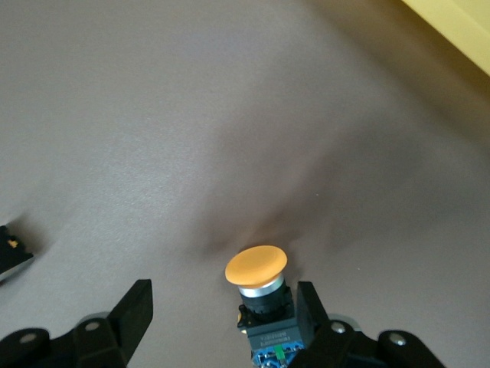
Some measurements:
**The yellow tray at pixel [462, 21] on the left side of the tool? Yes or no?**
no

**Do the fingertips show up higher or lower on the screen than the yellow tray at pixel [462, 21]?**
lower

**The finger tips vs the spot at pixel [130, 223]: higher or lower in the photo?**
lower

